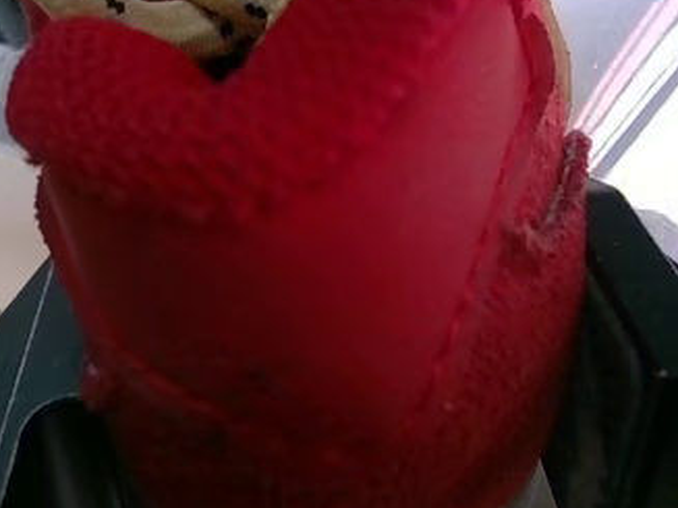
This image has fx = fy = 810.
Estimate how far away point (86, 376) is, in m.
0.066
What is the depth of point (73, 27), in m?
0.062
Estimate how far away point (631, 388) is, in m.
0.065
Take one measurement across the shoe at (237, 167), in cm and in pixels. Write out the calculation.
Physical size ≈ 4.6 cm
Opposite edges: (34, 161), (583, 179)
Size in pixels = sqrt((583 - 34)^2 + (179 - 161)^2) = 549 px
